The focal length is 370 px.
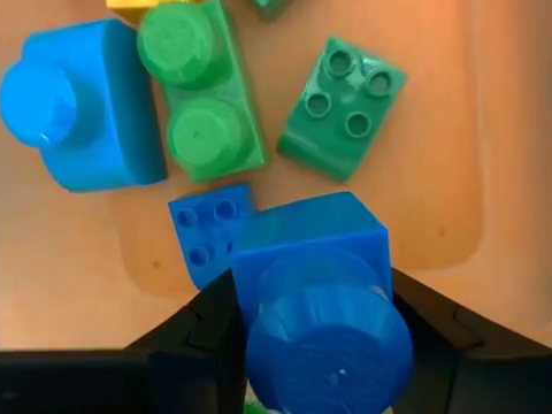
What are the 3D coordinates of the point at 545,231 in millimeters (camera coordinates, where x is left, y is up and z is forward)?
(-113, -10, 156)

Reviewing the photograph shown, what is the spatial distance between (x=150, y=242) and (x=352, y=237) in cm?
12.5

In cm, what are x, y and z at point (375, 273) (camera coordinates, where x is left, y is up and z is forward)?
(-2.1, -1.4, 7.8)

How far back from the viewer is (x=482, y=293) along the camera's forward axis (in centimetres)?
16.5

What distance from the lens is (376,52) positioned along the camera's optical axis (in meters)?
0.153

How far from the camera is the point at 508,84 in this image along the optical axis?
0.478ft

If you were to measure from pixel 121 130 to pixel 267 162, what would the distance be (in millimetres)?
61

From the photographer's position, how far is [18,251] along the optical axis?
0.183 meters

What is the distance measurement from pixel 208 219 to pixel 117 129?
46 mm

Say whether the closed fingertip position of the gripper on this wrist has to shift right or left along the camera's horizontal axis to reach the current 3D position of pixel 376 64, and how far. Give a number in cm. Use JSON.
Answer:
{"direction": "right", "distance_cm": 2.7}

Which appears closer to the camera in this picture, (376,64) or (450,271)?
(376,64)

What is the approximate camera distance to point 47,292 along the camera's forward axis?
18.5 centimetres

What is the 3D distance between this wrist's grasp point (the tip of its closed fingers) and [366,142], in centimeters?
5.9

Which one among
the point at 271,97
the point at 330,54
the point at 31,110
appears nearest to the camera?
the point at 31,110

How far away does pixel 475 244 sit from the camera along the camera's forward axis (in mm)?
161

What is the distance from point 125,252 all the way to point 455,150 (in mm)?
156

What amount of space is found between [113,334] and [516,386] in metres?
0.184

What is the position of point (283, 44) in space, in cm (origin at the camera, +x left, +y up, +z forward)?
(-0.3, 6.8, 15.6)

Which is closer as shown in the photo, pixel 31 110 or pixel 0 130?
pixel 31 110

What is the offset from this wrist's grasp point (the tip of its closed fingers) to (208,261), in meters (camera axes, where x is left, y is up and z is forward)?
(0.036, -0.003, 0.040)

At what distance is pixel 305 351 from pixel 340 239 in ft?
0.082

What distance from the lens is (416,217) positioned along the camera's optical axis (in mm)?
162

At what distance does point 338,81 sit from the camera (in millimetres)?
137

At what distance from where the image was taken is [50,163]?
0.421 feet

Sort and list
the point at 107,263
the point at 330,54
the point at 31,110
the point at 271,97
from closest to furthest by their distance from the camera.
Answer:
the point at 31,110 → the point at 330,54 → the point at 271,97 → the point at 107,263

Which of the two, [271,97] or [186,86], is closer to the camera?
[186,86]

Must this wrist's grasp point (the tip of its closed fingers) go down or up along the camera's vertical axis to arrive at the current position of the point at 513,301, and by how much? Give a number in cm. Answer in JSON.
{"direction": "down", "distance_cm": 2.2}
